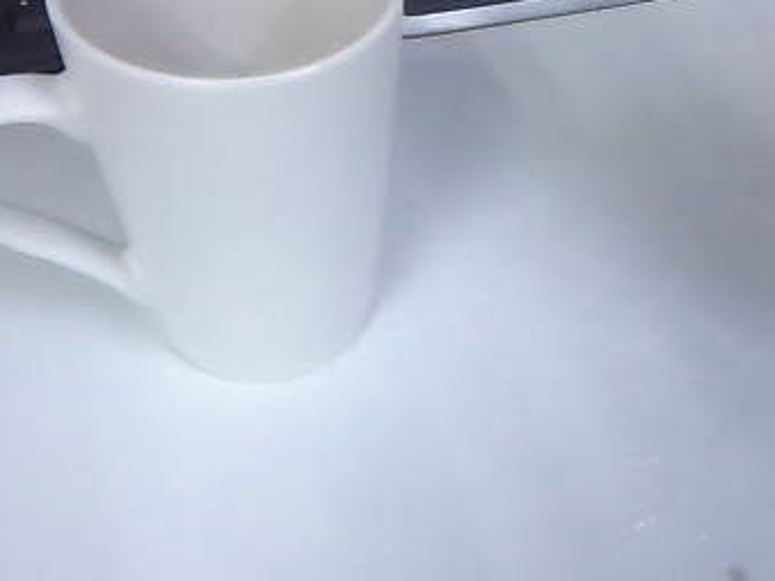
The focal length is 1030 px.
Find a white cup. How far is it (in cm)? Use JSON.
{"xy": [225, 21], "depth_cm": 30.1}
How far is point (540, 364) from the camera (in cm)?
33.4
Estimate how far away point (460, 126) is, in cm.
41.0
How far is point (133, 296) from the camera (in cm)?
31.4
